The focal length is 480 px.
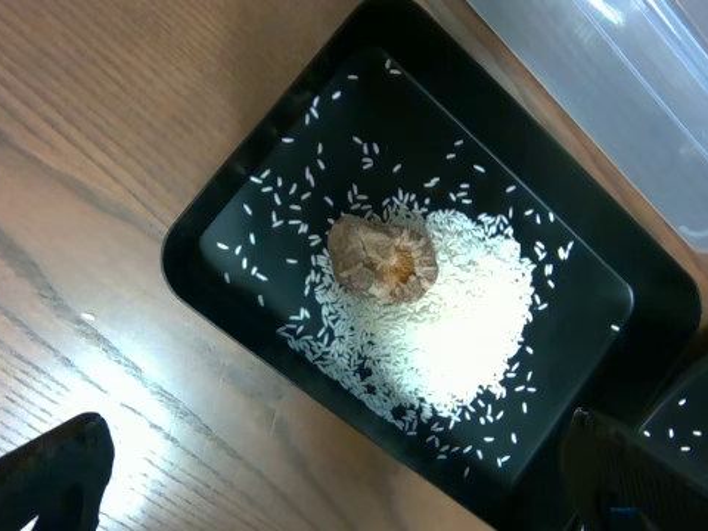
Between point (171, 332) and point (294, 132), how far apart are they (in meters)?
0.129

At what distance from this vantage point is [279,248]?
0.874 ft

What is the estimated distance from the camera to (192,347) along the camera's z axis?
26.0 centimetres

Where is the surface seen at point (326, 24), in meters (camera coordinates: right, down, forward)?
(-0.016, -0.138, 0.273)

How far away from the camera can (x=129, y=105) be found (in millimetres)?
248

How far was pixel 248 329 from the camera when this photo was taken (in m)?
0.260

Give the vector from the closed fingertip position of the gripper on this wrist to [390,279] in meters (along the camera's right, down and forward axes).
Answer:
(0.024, -0.026, 0.173)

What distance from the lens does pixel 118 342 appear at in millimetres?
250

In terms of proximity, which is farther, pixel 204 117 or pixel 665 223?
pixel 665 223

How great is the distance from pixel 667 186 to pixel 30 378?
387mm

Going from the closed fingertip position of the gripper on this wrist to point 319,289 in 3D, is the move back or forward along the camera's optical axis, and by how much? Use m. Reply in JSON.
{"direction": "forward", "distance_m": 0.177}

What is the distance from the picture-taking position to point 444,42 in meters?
0.252

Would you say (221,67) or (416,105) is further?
(416,105)

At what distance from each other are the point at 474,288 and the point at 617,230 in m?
0.096

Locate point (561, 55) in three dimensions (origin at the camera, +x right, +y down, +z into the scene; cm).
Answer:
(11.7, -11.9, 27.3)

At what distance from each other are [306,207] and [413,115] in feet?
0.278

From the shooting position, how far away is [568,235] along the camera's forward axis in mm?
314

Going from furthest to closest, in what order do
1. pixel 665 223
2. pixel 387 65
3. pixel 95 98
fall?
1. pixel 665 223
2. pixel 387 65
3. pixel 95 98

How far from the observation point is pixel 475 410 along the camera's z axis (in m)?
0.301

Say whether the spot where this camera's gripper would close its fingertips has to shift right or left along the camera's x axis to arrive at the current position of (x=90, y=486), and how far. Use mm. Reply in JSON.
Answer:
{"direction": "left", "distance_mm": 44}

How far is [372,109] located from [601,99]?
0.436 feet

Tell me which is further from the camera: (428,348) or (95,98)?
(428,348)

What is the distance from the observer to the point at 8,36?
23.3cm

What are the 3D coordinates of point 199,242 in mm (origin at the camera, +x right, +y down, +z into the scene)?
(-83, -12, 256)

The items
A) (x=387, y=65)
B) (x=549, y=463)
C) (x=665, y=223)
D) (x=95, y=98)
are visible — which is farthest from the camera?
(x=665, y=223)

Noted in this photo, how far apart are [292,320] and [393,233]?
0.074 meters

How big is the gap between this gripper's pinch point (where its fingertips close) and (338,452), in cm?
20.3
